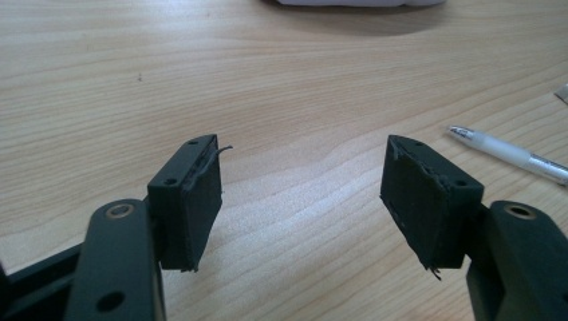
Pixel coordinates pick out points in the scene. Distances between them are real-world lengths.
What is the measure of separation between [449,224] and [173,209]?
0.236 ft

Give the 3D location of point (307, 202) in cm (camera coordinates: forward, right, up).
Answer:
(14.8, 1.2, -2.1)

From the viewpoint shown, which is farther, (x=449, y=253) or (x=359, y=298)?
(x=359, y=298)

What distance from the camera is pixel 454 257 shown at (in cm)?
7.9

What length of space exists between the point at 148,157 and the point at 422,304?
0.148 metres

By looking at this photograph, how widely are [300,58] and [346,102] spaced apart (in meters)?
0.047

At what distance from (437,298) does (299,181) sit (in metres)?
0.086

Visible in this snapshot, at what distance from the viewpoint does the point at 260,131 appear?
0.544 feet

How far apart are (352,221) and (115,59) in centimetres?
16.5

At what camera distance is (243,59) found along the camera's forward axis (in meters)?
0.194

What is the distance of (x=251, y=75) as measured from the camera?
7.39 inches

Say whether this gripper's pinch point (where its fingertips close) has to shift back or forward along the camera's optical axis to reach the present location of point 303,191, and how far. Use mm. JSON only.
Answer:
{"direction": "forward", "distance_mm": 44}

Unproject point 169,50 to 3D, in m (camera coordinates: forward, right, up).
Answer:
(0.185, -0.073, 0.071)

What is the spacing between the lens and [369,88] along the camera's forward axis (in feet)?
0.673

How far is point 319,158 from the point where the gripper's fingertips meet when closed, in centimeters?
5.9

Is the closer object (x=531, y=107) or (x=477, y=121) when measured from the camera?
(x=477, y=121)

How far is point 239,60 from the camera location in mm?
193

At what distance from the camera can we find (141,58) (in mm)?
177

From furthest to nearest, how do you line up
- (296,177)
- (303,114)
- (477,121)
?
(477,121)
(303,114)
(296,177)

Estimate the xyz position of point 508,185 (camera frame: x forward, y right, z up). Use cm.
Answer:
(18.4, 14.3, -1.6)

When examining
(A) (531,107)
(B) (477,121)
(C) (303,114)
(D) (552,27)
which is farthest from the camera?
(D) (552,27)

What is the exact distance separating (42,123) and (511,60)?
1.189 ft

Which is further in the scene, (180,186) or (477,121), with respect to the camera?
(477,121)

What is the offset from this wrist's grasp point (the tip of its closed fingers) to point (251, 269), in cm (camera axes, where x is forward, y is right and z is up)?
(1.8, -1.9, -5.2)

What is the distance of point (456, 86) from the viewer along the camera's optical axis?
22.9 centimetres

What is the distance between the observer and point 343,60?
8.51 inches

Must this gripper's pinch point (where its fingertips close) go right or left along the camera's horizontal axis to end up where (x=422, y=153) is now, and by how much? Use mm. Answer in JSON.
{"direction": "right", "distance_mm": 39}
